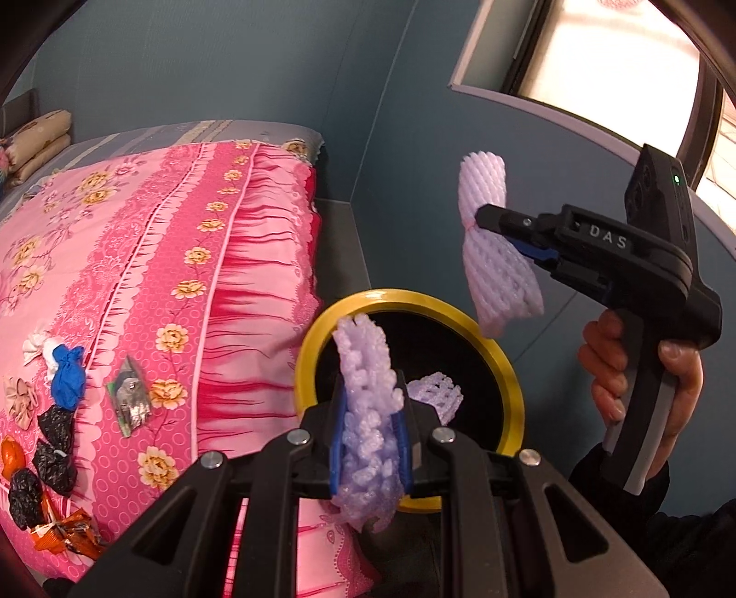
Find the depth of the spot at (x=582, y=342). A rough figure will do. About 12 in
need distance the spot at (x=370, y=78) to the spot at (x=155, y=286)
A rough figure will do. About 59 in
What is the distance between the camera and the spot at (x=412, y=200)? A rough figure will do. About 35 in
